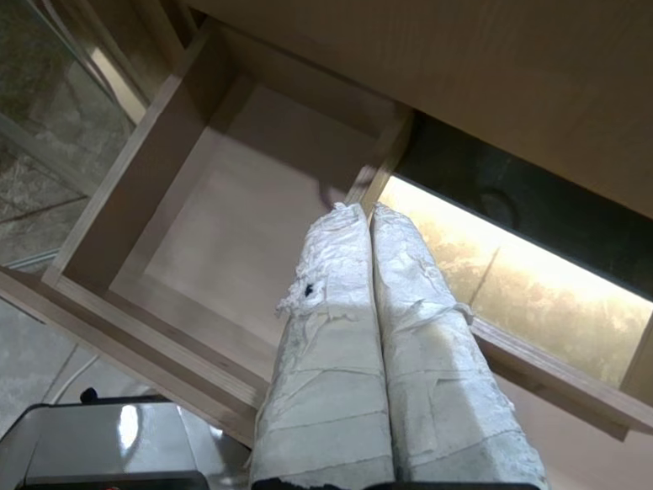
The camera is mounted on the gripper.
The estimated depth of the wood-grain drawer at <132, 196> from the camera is 67.6 centimeters.
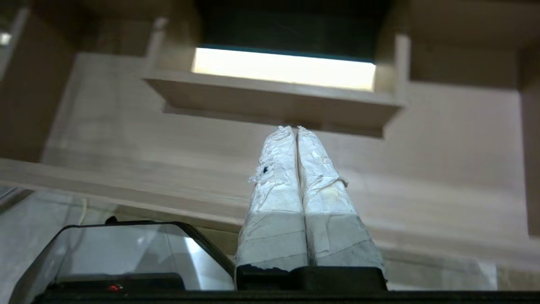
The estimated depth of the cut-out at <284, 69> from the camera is 57.3 centimeters.
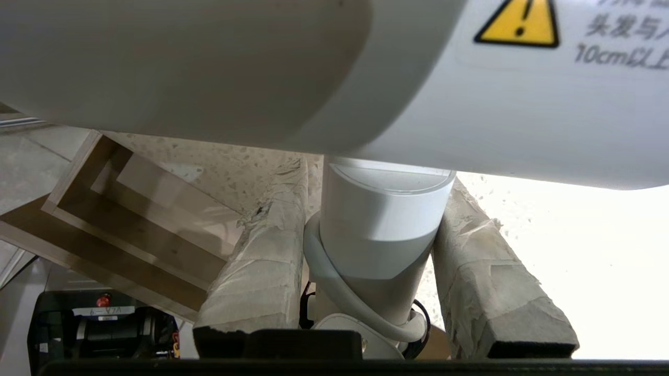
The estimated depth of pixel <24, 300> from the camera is 73.6 centimeters.
